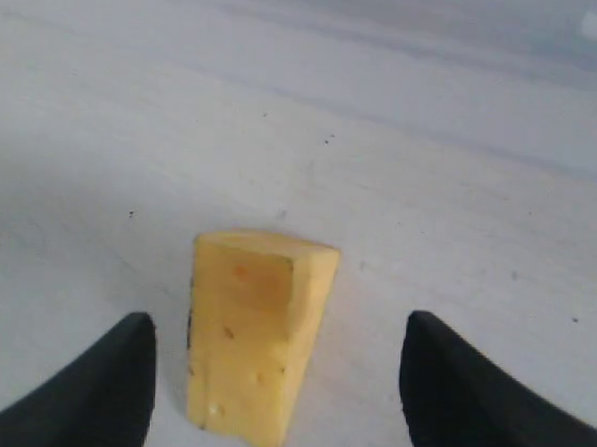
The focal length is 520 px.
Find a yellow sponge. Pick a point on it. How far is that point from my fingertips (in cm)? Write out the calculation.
Where the fingertips would meet: pixel (277, 347), depth: about 12.0 cm
Yellow sponge: pixel (256, 337), depth: about 15.2 cm
Forward = object depth - fingertip depth = 15.2 - 12.0 = 3.2 cm
Right of the fingertips: about -0.6 cm
Down from the fingertips: about 0.5 cm
Straight-line distance = sqrt(forward^2 + right^2 + down^2) = sqrt(3.2^2 + (-0.6)^2 + 0.5^2) = 3.3 cm
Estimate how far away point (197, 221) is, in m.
0.209
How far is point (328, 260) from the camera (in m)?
0.169
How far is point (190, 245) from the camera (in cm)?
20.7
